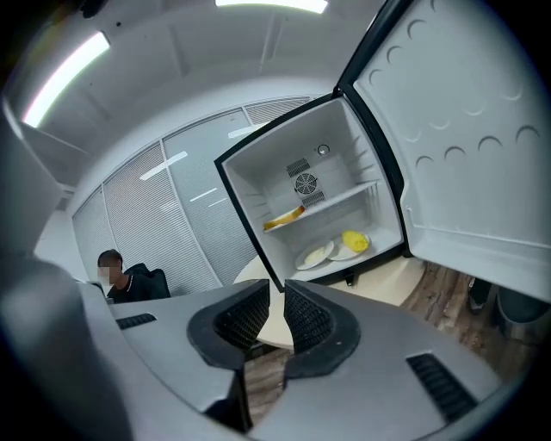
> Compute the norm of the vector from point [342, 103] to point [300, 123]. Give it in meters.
Best guess: 0.120 meters.
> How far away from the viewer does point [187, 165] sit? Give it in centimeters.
120.9 centimeters.
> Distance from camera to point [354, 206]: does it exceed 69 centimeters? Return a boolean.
False
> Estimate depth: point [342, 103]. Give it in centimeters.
Approximately 24.3 centimeters.
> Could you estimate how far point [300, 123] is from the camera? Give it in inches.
Approximately 11.8 inches.
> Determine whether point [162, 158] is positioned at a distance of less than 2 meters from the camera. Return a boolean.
True
